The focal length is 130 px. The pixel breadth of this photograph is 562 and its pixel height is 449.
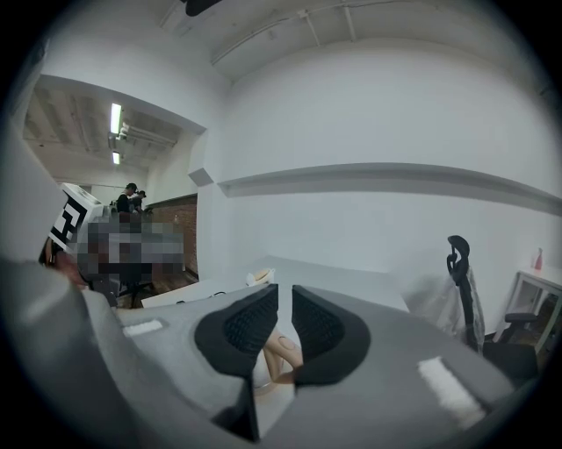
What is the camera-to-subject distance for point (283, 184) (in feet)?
3.660

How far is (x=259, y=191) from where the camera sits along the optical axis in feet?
4.067

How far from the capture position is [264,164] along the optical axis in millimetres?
1021

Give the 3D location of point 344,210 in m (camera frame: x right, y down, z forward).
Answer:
(0.445, -0.087, 0.889)

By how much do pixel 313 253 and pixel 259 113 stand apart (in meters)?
1.373

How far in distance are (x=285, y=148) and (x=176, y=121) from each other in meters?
1.291

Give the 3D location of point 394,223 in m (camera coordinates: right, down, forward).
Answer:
(0.748, 0.001, 0.728)

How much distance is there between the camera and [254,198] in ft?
4.172

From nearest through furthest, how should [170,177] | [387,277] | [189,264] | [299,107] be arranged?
[387,277]
[299,107]
[189,264]
[170,177]

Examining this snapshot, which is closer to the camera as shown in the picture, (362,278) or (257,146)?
(362,278)

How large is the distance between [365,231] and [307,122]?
899 mm

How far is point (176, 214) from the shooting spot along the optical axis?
232.8 centimetres

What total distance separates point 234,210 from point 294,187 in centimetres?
72.6

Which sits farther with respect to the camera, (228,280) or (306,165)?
(306,165)

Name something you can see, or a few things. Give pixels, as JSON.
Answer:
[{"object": "handle", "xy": [283, 348]}]

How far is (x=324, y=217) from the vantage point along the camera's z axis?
3.153ft

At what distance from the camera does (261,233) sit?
1.244 m

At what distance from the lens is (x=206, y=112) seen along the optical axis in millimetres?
1163
